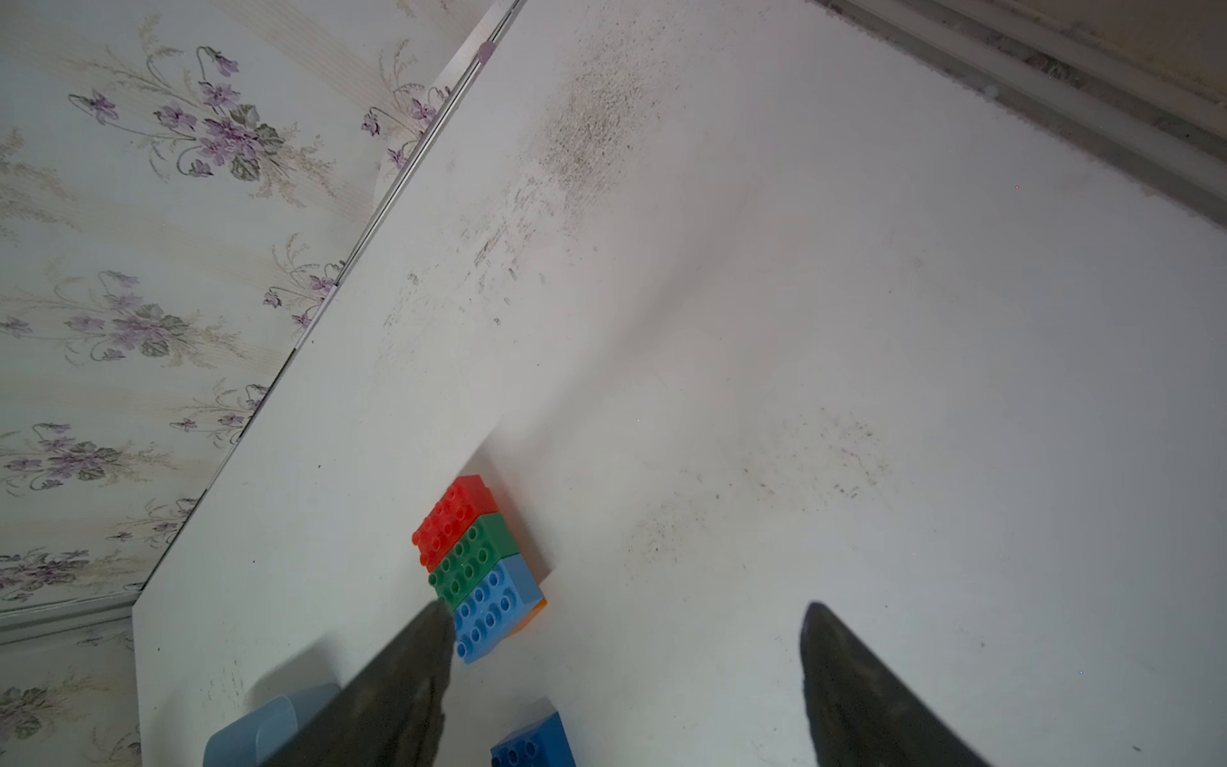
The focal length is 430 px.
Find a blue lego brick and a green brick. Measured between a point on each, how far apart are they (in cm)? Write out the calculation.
Blue lego brick: pixel (505, 597), depth ≈ 26.7 cm
Green brick: pixel (487, 541), depth ≈ 28.4 cm
Gap across the image ≈ 3.1 cm
Depth gap = 28.4 − 26.7 = 1.7 cm
Total distance = √(gap across the image² + depth gap²) = √(3.1² + 1.7²) = 3.5 cm
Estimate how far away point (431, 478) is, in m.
0.377
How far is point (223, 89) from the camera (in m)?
0.382
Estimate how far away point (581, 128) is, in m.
0.348
